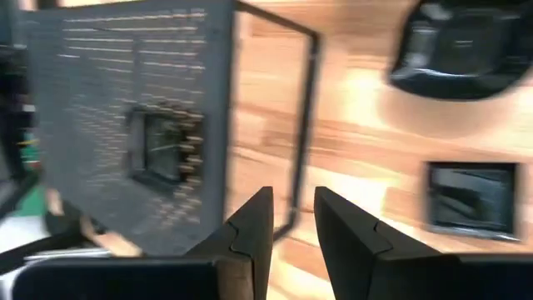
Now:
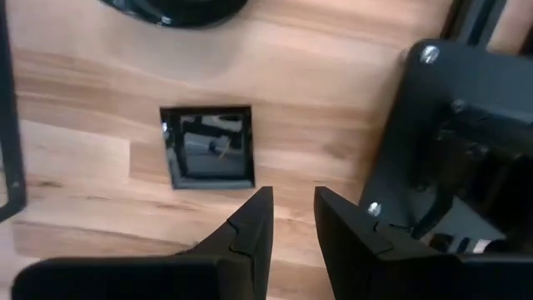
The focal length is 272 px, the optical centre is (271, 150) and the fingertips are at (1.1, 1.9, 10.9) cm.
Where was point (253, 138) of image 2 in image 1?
[515, 194]
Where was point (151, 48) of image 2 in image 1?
[423, 115]
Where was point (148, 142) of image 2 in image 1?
[406, 188]
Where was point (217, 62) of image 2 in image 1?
[485, 126]
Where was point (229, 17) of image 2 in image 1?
[505, 87]
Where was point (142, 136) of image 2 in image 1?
[400, 183]
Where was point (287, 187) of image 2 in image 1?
out of view
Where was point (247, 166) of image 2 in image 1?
[505, 219]
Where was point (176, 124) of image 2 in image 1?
[435, 176]
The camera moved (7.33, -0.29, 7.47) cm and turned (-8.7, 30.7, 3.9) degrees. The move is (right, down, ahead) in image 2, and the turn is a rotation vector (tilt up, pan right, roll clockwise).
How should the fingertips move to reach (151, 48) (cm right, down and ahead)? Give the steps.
Same point in image 1: (423, 115)
Lens distortion: small
Without the rotation = (423, 115) rotated by (8.7, -30.7, -3.9) degrees = (262, 74)
Shift in x = 262 - 151 = 111 px
Pixels from centre = 262 - 271 = -9 px
Depth = (focal length * move right - pixels from centre * move ahead) / shift = (272 * 7.33 - (-9) * 7.47) / 111 = (1993.76 - (-67.23)) / 111 = 2060.99 / 111 = 18.6 cm
Right of the camera = (x - centre x) * depth / focal length = (151 - 271) * 18.6 / 272 = -8.2 cm
Down from the camera = (y - centre y) * depth / focal length = (48 - 150) * 18.6 / 272 = -7.0 cm
Offset = (right, down, depth) - fingertips = (-8.2, -7.0, 18.6) - (1.1, 1.9, 10.9) = (-9.3, -8.9, 7.7) cm
Would closing now pinch that exact spot? no
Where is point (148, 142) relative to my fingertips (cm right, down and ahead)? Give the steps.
Same point in image 1: (406, 188)
Lens distortion: small
Without the rotation = (406, 188) rotated by (8.7, -30.7, -3.9) degrees = (251, 140)
Shift in x = 251 - 148 = 103 px
Pixels from centre = 251 - 271 = -20 px
Depth = (focal length * move right - pixels from centre * move ahead) / shift = (272 * 7.33 - (-20) * 7.47) / 103 = (1993.76 - (-149.4)) / 103 = 2143.16 / 103 = 20.8 cm
Right of the camera = (x - centre x) * depth / focal length = (148 - 271) * 20.8 / 272 = -9.4 cm
Down from the camera = (y - centre y) * depth / focal length = (142 - 150) * 20.8 / 272 = -0.6 cm
Offset = (right, down, depth) - fingertips = (-9.4, -0.6, 20.8) - (1.1, 1.9, 10.9) = (-10.5, -2.5, 9.9) cm
Would closing now pinch that exact spot? no
